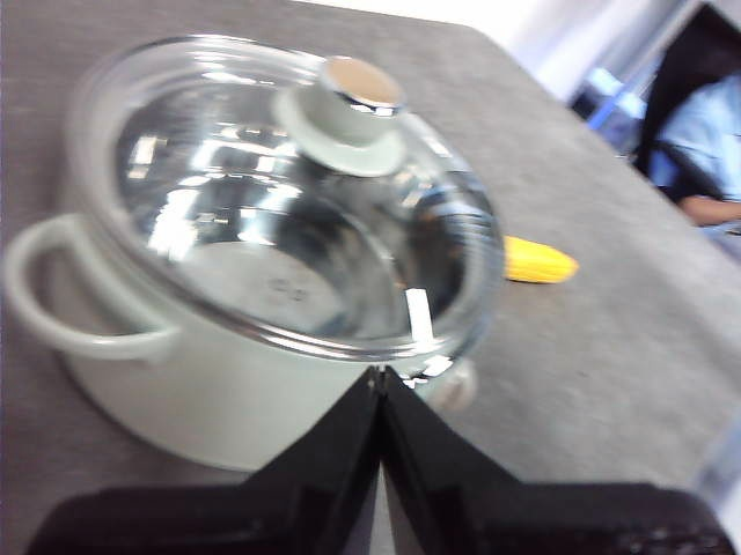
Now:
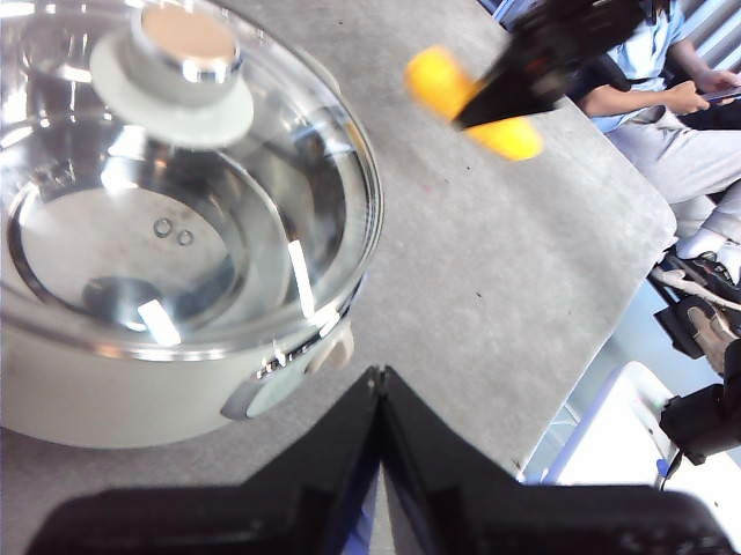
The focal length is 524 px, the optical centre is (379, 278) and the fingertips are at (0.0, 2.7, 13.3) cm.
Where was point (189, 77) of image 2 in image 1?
[358, 113]
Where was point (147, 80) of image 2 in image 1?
[322, 116]
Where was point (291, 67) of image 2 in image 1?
[423, 136]
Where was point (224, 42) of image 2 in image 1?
[388, 92]
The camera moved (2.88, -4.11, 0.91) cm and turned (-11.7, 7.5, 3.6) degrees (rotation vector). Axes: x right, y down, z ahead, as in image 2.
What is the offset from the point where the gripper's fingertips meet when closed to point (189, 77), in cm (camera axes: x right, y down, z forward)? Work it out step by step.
In image 1: (358, 113)
Lens distortion: small
Corrected for the turn = (358, 113) rotated by (11.7, -7.5, -3.6) degrees = (268, -14)
Disparity in y = -14 - 77 = -91 px
Pixels from centre = -14 - 278 = -292 px
Depth = (focal length × move down - pixels from centre × move ahead) / disparity = (524 × (-4.11) - (-292) × 0.91) / (-91) = (-2153.64 - (-265.72)) / (-91) = -1887.92 / (-91) = 20.7 cm
Right of the camera = (x - centre x) × depth / focal length = (189 - 379) × 20.7 / 524 = -7.5 cm
Down from the camera = (y - centre y) × depth / focal length = (77 - 278) × 20.7 / 524 = -7.9 cm
Offset = (right, down, depth) - fingertips = (-7.5, -7.9, 20.7) - (0.0, 2.7, 13.3) = (-7.5, -10.6, 7.4) cm
Would the fingertips close on that exact spot? no
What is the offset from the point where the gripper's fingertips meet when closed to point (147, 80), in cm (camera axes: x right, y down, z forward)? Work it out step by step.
In image 1: (322, 116)
Lens distortion: small
Corrected for the turn = (322, 116) rotated by (11.7, -7.5, -3.6) degrees = (227, -10)
Disparity in y = -10 - 80 = -90 px
Pixels from centre = -10 - 278 = -288 px
Depth = (focal length × move down - pixels from centre × move ahead) / disparity = (524 × (-4.11) - (-288) × 0.91) / (-90) = (-2153.64 - (-262.08)) / (-90) = -1891.56 / (-90) = 21.0 cm
Right of the camera = (x - centre x) × depth / focal length = (147 - 379) × 21.0 / 524 = -9.3 cm
Down from the camera = (y - centre y) × depth / focal length = (80 - 278) × 21.0 / 524 = -7.9 cm
Offset = (right, down, depth) - fingertips = (-9.3, -7.9, 21.0) - (0.0, 2.7, 13.3) = (-9.3, -10.6, 7.7) cm
Would the fingertips close on that exact spot? no
